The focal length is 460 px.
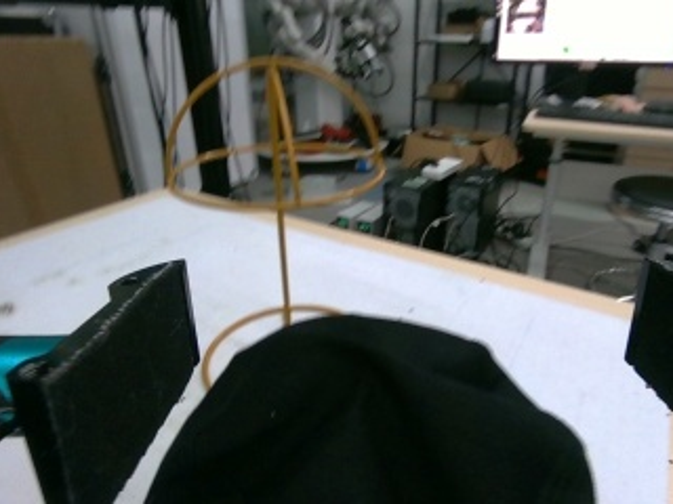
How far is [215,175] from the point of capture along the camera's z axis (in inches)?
65.82

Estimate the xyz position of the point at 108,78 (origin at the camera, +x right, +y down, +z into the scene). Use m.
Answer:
(-1.014, -0.775, 2.084)

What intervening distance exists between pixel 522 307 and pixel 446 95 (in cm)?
289.7

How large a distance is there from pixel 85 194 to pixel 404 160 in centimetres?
179.8

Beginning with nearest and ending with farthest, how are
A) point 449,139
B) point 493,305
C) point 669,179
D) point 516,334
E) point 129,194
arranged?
point 516,334
point 493,305
point 669,179
point 129,194
point 449,139

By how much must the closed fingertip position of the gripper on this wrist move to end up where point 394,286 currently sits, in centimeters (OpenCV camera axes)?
(5.3, 3.4, 42.2)

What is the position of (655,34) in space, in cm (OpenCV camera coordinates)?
(102.7, -70.2, 140.3)

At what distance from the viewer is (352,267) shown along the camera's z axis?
58.0 cm

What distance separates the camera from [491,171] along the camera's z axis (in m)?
1.98

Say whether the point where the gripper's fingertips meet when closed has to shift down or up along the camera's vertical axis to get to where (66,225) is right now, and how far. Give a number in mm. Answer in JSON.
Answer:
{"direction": "up", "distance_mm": 47}

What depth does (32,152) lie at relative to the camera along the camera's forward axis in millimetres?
1920

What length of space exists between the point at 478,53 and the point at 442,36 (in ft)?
1.11

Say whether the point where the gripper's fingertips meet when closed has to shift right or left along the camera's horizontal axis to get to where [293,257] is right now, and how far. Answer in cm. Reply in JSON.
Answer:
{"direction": "left", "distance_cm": 7.1}

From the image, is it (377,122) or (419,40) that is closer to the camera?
(419,40)

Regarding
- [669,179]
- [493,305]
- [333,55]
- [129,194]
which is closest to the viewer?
[493,305]

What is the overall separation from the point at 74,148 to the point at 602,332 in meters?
2.18

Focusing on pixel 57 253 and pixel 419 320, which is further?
pixel 57 253

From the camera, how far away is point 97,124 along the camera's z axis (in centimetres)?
207.3

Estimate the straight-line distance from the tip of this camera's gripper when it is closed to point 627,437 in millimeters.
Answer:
324

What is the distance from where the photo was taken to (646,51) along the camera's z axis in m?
1.43

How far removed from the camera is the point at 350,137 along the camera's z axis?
3.21 meters

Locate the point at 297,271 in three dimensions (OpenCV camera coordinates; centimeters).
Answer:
(-4.7, 2.5, 57.3)

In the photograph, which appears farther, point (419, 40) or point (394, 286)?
point (419, 40)

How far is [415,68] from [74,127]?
211.6 centimetres

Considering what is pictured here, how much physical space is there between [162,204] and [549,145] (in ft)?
8.49

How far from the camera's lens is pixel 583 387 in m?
0.38

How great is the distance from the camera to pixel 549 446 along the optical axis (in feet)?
0.53
